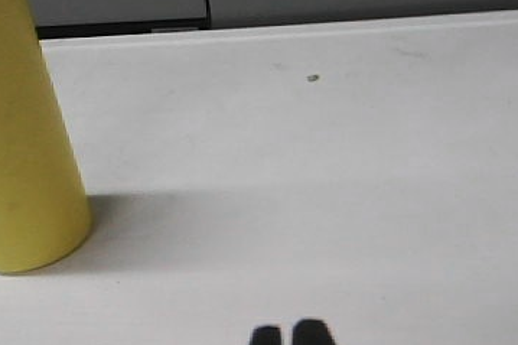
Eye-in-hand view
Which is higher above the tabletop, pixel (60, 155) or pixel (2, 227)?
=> pixel (60, 155)
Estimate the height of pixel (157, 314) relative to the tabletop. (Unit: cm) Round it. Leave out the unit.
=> 0
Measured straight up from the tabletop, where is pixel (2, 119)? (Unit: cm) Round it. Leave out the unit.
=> 9
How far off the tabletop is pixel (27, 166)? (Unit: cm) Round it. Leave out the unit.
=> 6
